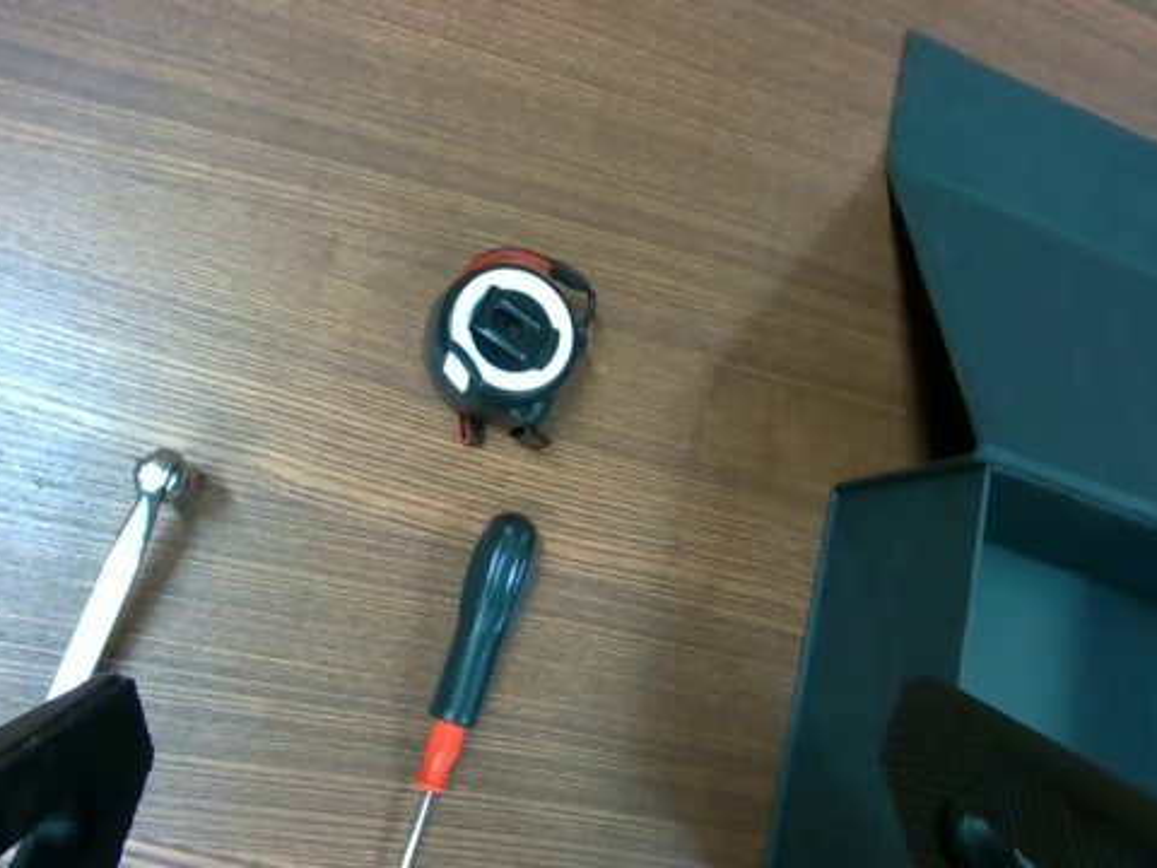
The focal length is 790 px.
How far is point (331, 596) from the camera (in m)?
0.281
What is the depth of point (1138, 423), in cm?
30.4
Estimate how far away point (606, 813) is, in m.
0.291
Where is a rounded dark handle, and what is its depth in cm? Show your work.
Location: (502, 567)
Endpoints: (450, 722), (519, 516)
Span in pixels = √((519 - 450)² + (722 - 516)²) = 217 px
Real span ≈ 7.5 cm
Distance = focal length × real span / span in pixels = 790 × 7.5 / 217 = 27.3 cm
